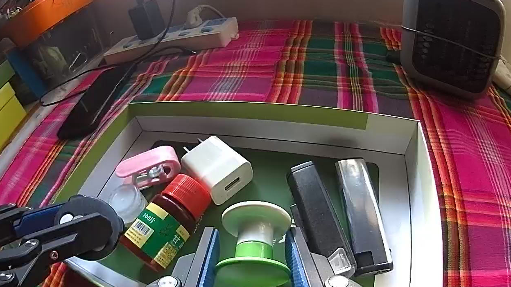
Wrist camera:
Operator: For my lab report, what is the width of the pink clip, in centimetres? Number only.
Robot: 2.6
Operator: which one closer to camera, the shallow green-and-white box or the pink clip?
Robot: shallow green-and-white box
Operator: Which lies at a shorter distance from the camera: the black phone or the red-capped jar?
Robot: red-capped jar
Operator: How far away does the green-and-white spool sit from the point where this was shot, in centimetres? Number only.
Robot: 10.6
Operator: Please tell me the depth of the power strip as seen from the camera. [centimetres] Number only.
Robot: 33.7
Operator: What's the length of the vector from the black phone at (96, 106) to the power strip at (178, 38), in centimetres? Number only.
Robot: 16.0
